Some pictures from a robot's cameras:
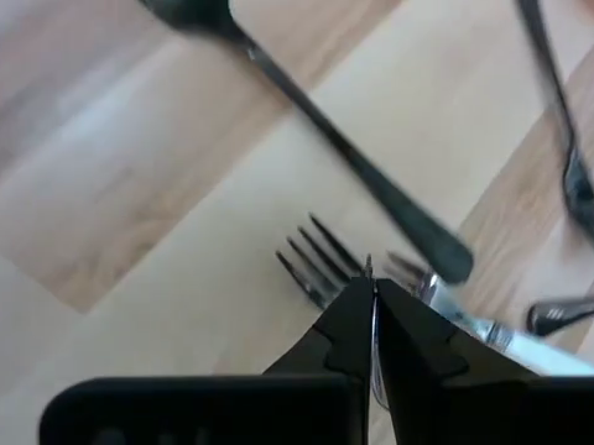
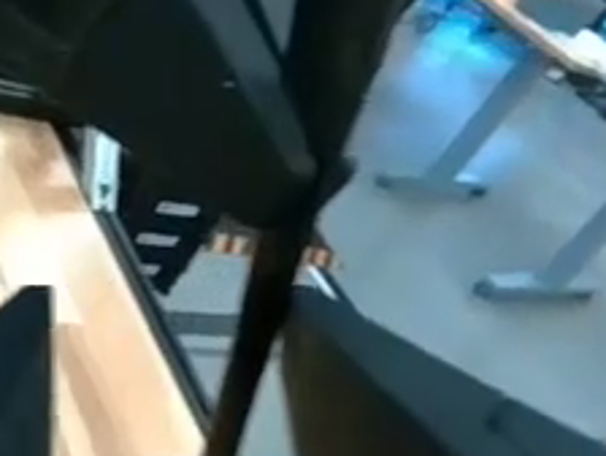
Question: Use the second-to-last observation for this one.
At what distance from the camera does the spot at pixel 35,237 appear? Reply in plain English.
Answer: About 4.9 in from the camera.

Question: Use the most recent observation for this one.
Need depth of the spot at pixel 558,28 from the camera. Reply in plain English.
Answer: Close to 122.2 in.

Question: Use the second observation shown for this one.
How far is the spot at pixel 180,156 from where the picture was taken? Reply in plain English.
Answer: 4.4 in from the camera.

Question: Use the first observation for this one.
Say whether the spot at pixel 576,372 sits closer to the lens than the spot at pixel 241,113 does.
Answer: no

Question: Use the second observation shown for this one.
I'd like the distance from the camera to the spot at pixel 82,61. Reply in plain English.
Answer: It's about 4.6 in away.

